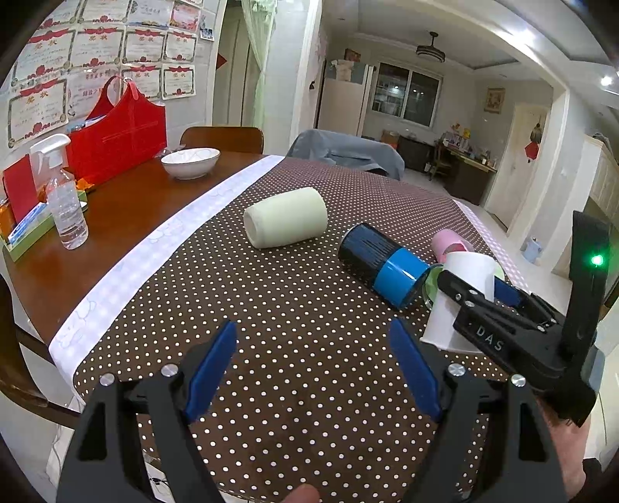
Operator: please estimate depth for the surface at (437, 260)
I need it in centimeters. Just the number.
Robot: 34.8
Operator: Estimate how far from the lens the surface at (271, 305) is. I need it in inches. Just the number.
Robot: 10.1
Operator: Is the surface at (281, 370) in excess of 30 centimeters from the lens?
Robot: No
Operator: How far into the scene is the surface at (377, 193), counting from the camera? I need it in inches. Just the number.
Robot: 23.3
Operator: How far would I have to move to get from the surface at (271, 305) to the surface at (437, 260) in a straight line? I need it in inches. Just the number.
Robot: 10.6
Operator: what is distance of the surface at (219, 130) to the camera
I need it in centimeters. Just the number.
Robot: 88.4
